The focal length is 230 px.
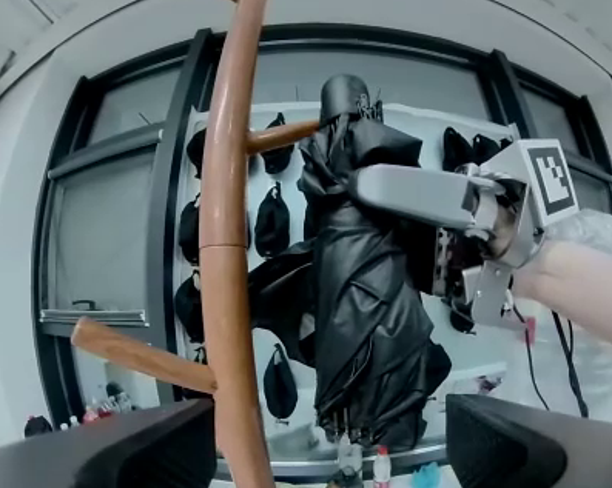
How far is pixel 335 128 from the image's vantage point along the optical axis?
0.162 m

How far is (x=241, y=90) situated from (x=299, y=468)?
42.94 inches

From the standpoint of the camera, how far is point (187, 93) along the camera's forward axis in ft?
3.129

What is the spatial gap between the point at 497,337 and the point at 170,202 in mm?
1471

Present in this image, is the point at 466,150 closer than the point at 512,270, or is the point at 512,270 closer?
the point at 512,270

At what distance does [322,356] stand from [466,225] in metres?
0.124

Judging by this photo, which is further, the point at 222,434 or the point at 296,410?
the point at 296,410

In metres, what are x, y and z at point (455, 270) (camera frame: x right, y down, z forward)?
(0.126, 0.019, 0.171)

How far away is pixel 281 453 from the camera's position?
0.725 metres

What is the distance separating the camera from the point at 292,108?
3.315 feet

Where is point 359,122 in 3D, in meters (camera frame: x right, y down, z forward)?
(0.033, -0.082, 0.147)

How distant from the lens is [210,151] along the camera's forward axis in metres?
0.161

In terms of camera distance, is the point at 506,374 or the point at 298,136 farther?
the point at 506,374

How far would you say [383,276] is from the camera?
12.8 centimetres

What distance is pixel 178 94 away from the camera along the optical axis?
3.104 ft

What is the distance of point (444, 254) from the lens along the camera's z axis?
0.599 ft

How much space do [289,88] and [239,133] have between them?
1197 millimetres
